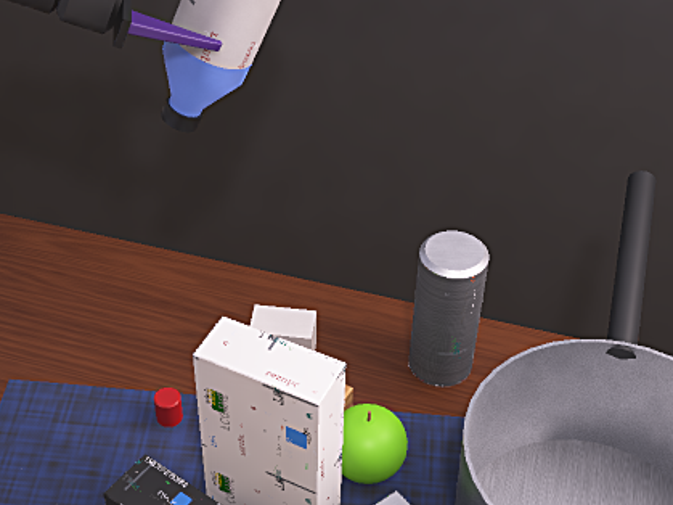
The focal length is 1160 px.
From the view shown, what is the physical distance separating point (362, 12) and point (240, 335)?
523 mm

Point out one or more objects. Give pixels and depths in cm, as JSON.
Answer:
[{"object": "bottle", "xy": [230, 5], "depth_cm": 79.8}]

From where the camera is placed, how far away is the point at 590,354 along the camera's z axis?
33.93 inches

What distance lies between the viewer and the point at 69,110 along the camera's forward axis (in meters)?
1.38

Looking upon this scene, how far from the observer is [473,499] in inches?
30.32

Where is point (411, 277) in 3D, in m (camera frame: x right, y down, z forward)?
(0.091, 0.030, 1.402)

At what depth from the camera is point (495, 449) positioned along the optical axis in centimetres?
90.1

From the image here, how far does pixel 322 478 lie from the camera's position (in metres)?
0.78

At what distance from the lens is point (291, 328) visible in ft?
3.14

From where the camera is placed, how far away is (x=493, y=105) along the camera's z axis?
1208 millimetres

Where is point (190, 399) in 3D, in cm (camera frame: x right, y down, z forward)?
(-12.1, 12.2, 95.1)

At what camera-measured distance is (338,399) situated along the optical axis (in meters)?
0.75
